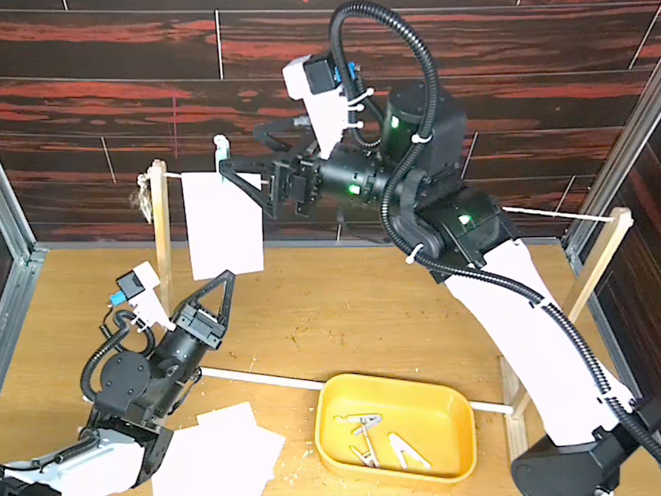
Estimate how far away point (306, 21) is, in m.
0.867
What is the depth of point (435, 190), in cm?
53.1
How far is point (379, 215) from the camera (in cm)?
53.9
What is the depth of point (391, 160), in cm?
52.3
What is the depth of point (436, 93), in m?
0.440
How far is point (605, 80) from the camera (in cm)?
95.7
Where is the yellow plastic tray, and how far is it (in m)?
(381, 426), 0.961 m
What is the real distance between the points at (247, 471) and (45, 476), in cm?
45.5
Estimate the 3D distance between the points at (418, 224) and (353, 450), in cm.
50.5
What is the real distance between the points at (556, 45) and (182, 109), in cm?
61.6
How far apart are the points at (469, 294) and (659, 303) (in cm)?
68.4
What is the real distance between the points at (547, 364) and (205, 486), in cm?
57.8
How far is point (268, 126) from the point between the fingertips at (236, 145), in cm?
4.8
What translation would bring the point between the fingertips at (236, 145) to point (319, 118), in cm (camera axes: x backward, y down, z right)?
7.3, -0.6, 8.3
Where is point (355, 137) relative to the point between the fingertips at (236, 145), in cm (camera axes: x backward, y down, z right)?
5.7, 0.8, 12.0
